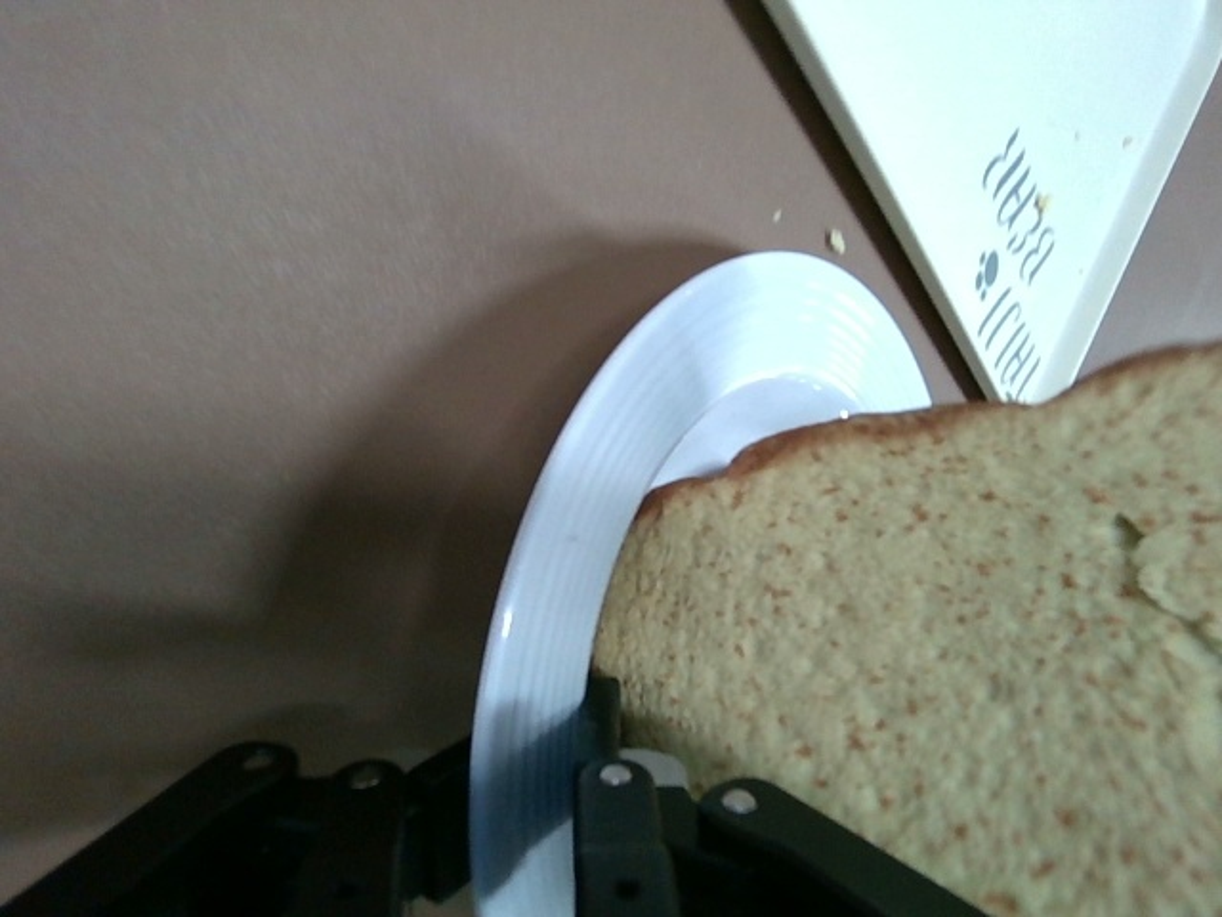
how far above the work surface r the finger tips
Approximately 0.031 m
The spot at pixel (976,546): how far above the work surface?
Approximately 0.092 m
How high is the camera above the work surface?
Approximately 0.138 m
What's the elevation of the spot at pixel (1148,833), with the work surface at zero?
Approximately 0.128 m
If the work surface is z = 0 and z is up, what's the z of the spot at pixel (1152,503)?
Approximately 0.113 m
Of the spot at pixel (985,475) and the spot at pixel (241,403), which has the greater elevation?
The spot at pixel (985,475)
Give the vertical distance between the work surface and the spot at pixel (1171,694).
Approximately 0.124 m
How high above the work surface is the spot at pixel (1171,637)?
Approximately 0.122 m
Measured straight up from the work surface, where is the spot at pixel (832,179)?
Approximately 0.000 m
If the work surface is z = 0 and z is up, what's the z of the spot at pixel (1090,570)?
Approximately 0.109 m
